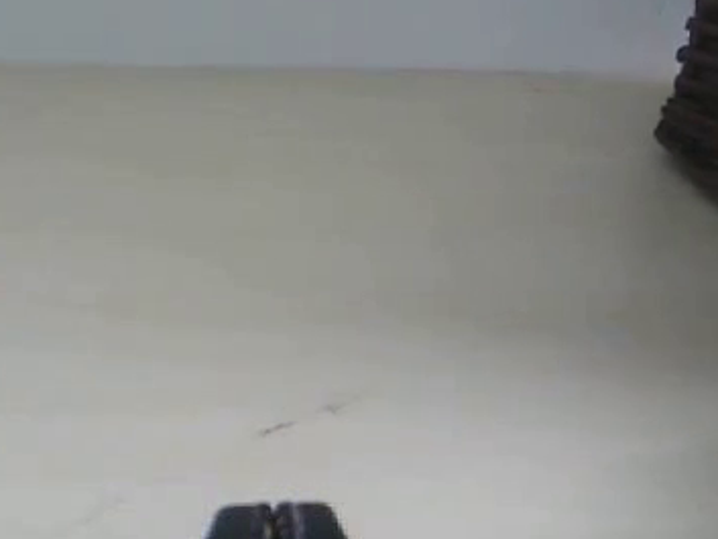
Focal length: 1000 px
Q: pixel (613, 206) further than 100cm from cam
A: nope
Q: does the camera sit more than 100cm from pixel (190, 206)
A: nope
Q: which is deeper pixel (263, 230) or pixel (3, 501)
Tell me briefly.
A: Pixel (263, 230) is further away.
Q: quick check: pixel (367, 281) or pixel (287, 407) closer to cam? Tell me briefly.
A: Should be pixel (287, 407).
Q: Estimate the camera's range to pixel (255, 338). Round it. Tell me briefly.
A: Around 43cm.
